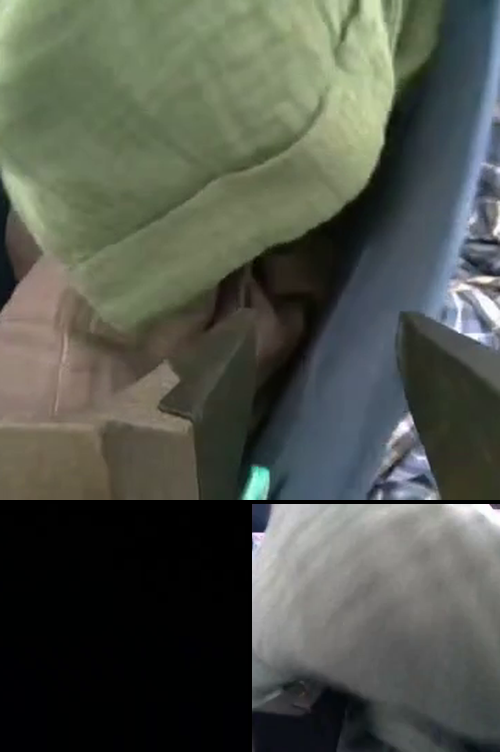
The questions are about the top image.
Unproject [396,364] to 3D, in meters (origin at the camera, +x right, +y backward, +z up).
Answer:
(0.036, -0.108, -0.028)

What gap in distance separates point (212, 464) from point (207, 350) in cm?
1.9

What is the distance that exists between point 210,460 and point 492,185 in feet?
0.71

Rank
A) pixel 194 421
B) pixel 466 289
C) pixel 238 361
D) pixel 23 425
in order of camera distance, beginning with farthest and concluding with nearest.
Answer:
pixel 466 289 → pixel 238 361 → pixel 194 421 → pixel 23 425

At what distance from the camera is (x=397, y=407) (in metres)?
0.10

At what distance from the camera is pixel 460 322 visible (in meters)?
0.20

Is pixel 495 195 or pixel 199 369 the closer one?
pixel 199 369

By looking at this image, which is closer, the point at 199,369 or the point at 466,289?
the point at 199,369

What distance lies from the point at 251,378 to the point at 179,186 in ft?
0.17

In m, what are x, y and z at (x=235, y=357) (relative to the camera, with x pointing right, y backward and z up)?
(-0.002, -0.080, -0.019)

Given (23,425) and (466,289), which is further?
(466,289)

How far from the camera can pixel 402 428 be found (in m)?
0.23

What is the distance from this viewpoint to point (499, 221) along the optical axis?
232 mm

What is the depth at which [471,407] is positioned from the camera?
0.224ft

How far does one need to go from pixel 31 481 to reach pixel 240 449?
57 millimetres

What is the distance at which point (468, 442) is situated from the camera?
2.74 inches

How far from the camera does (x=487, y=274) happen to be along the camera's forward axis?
233 mm

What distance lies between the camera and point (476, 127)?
0.13 m

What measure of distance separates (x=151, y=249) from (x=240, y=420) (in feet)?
0.19

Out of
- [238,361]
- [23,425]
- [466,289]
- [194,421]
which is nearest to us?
[23,425]

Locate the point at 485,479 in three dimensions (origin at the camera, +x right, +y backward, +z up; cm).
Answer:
(3.5, -6.5, -3.4)

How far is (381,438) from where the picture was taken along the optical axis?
10.2 cm

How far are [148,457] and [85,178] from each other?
8.8 cm
